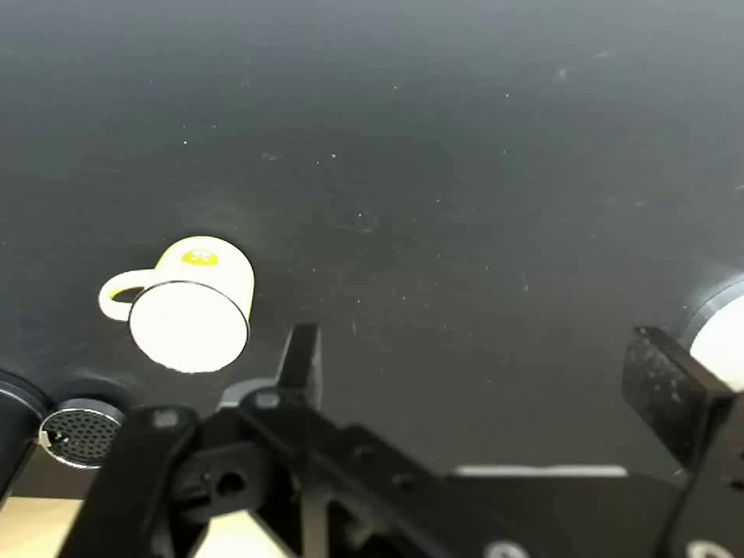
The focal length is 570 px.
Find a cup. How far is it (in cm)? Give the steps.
Location: (186, 316)
Endpoints: (134, 340), (254, 275)
Span in the image = sqrt((254 - 134)^2 + (340 - 275)^2) = 136 px
Physical span: about 11.4 cm
Distance from the camera = focal length * physical span / span in the image = 570 * 11.4 / 136 = 47.8 cm
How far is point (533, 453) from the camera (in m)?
0.71
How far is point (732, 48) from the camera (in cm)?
45.0
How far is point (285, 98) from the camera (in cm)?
45.1
